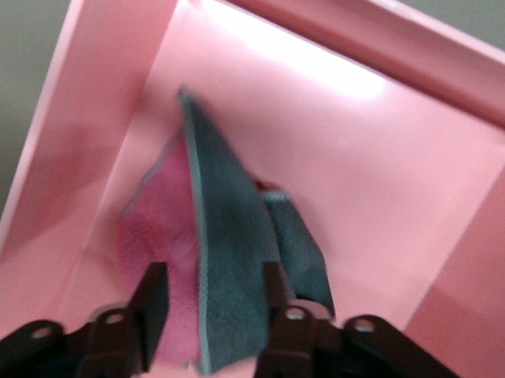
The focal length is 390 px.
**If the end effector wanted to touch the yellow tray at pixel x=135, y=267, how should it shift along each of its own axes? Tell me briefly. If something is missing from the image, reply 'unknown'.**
unknown

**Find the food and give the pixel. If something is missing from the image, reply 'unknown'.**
unknown

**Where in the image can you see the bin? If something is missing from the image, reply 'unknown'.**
x=68, y=157

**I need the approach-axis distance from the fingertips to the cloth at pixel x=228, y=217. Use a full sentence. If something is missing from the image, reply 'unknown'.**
Depth-wise, along the approach, the cloth at pixel x=228, y=217 lies in front of the fingers by 5.3 cm.

